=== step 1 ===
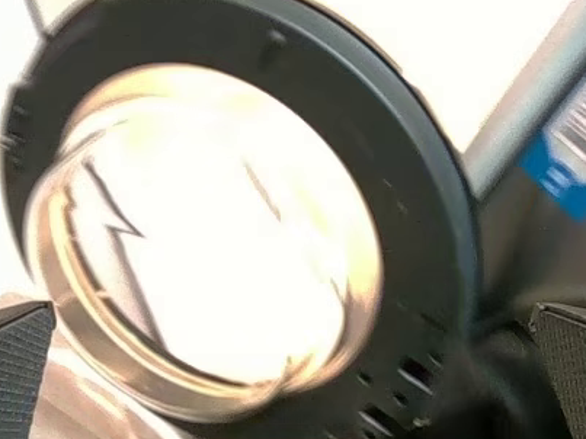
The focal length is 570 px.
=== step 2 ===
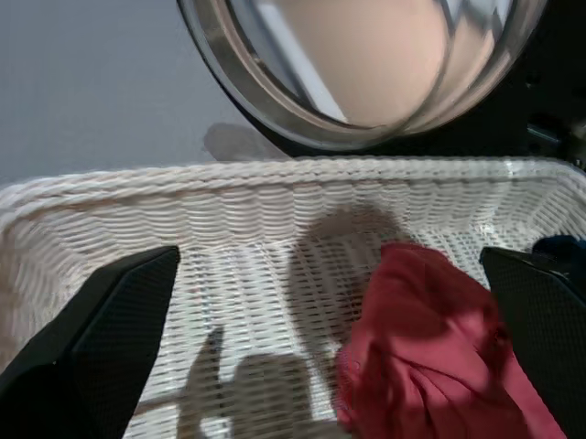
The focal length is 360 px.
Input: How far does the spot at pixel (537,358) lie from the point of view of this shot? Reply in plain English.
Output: 0.088 m, roughly.
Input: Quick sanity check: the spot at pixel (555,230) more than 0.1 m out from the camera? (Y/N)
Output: Y
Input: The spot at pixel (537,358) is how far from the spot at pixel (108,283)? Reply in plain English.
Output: About 0.103 m, straight-line.
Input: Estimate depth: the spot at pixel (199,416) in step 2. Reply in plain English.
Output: I'd estimate 0.175 m.
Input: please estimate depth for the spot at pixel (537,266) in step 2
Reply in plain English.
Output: I'd say 0.087 m.
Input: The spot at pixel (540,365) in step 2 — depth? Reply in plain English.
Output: The spot at pixel (540,365) in step 2 sits about 0.087 m away.
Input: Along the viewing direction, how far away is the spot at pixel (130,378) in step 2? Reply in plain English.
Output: I'd estimate 0.079 m.
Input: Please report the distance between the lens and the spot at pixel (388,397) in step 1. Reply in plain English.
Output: About 0.410 m from the camera.
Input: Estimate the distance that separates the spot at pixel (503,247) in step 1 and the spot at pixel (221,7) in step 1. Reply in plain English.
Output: It comes to 0.244 m.
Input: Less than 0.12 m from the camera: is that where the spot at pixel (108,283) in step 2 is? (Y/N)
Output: Y
